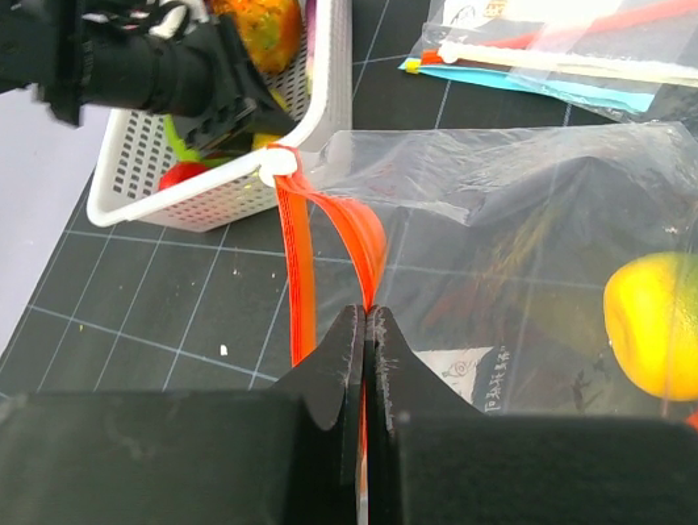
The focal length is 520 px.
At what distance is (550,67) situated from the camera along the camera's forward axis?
0.384m

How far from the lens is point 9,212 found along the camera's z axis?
2.319 ft

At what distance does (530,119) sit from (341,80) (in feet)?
0.534

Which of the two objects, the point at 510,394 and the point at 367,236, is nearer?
the point at 367,236

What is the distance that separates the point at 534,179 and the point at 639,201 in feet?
0.234

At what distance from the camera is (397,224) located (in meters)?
0.408

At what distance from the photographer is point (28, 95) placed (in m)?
0.712

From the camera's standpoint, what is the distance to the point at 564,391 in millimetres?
297

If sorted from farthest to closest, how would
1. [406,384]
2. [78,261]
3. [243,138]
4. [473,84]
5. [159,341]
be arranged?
[78,261], [159,341], [243,138], [473,84], [406,384]

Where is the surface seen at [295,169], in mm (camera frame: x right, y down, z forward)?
(-21, -36, 200)

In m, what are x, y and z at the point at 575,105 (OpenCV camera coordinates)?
(0.168, -0.116, 0.371)

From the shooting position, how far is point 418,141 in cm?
43.4

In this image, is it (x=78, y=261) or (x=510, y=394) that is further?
(x=78, y=261)

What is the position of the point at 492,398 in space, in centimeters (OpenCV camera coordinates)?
(9.0, 8.5, 31.9)

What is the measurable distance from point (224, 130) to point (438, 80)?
192 mm

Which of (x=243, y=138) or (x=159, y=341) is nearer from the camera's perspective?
(x=243, y=138)

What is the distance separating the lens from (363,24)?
54.5cm

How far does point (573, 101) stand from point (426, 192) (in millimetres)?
127

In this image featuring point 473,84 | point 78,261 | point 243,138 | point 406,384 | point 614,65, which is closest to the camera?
point 406,384

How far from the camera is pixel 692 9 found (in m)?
0.345

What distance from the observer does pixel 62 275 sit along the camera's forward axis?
672 millimetres

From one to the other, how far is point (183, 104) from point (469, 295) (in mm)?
261

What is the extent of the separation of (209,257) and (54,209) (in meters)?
0.363
